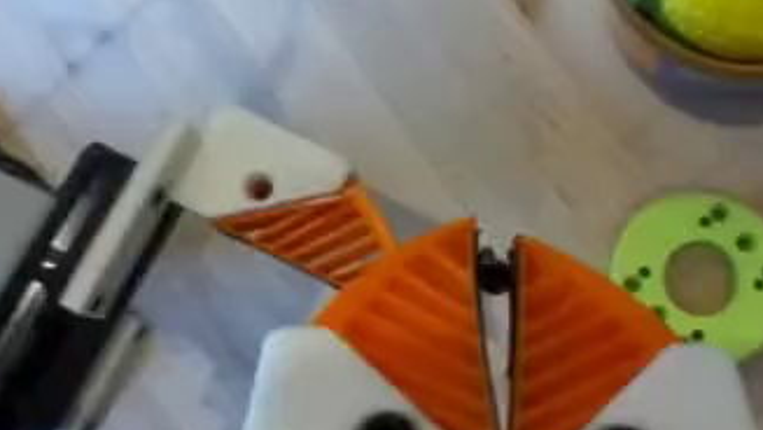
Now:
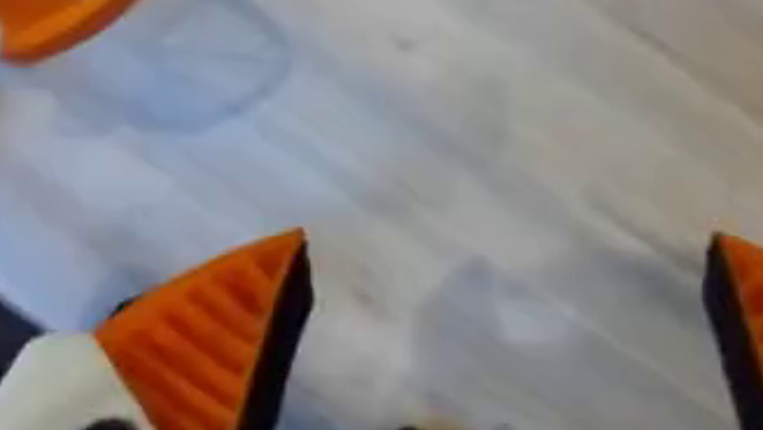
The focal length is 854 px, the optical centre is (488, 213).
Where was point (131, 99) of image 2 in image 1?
hidden
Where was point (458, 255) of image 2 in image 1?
out of view
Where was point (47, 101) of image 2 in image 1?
[208, 363]
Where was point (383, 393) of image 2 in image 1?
out of view
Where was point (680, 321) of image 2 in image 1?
out of view
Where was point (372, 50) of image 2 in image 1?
out of view
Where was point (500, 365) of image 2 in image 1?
out of view
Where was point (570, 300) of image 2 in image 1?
out of view
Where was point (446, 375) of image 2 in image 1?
out of view
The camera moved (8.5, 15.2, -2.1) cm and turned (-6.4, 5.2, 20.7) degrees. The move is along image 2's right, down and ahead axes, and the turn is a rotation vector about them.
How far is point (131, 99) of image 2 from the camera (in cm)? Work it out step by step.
In image 1: hidden, so can't triangulate
Depth by eye ≈ 48.3 cm
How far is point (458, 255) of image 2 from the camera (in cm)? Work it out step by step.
In image 1: out of view, so can't triangulate
Depth by eye ≈ 47.7 cm
